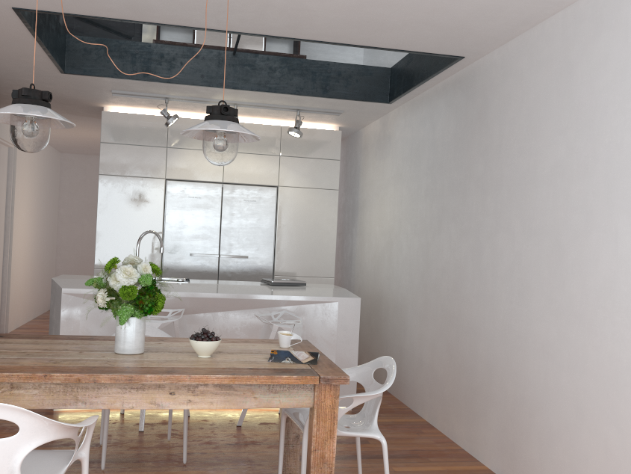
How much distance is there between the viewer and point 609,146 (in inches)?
115

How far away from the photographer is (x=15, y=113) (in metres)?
2.73

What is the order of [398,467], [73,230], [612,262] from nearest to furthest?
1. [612,262]
2. [398,467]
3. [73,230]

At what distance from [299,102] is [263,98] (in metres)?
0.33

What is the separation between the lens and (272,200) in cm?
677

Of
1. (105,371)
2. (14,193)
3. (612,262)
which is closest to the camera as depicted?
(105,371)

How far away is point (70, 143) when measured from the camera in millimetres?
9450

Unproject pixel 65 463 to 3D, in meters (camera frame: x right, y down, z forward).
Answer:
(-0.94, 0.85, 2.47)

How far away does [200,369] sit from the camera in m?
2.69

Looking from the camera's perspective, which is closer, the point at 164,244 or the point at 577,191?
the point at 577,191

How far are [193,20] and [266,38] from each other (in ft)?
4.39

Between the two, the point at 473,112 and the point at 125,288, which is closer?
the point at 125,288

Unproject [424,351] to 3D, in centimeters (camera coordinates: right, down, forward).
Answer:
(82, 86, 498)

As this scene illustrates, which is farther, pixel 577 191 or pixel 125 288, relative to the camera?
pixel 577 191

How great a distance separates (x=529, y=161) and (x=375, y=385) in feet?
4.80

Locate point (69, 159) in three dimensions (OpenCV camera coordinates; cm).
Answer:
(-399, -125, 1074)

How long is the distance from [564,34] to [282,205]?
3.87m

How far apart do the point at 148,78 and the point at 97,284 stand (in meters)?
2.83

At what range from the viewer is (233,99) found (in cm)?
590

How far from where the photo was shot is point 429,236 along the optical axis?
16.4 feet

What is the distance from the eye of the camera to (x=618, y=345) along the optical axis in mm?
2794

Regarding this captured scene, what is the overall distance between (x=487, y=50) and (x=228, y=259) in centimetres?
352

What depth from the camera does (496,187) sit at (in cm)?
396
